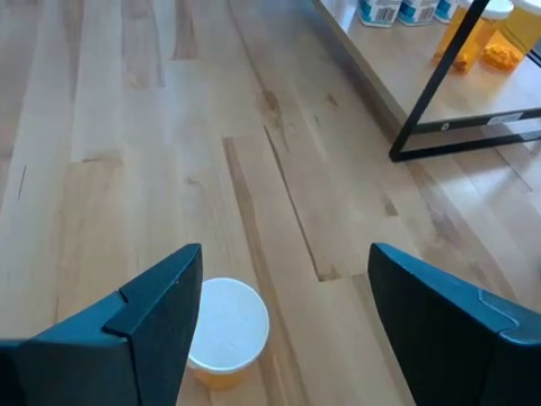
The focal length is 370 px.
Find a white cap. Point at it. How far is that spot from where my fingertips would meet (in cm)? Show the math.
Where the fingertips would meet: at (297, 267), depth ≈ 10.9 cm
White cap: at (233, 321), depth ≈ 17.3 cm
Forward = object depth - fingertip depth = 17.3 - 10.9 = 6.4 cm
Right of the fingertips ≈ -2.4 cm
Down from the fingertips ≈ 3.6 cm
Distance = sqrt(forward^2 + right^2 + down^2) = sqrt(6.4^2 + (-2.4)^2 + 3.6^2) = 7.7 cm
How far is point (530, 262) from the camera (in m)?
0.288
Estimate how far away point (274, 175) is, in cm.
31.8
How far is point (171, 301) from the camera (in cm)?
7.8
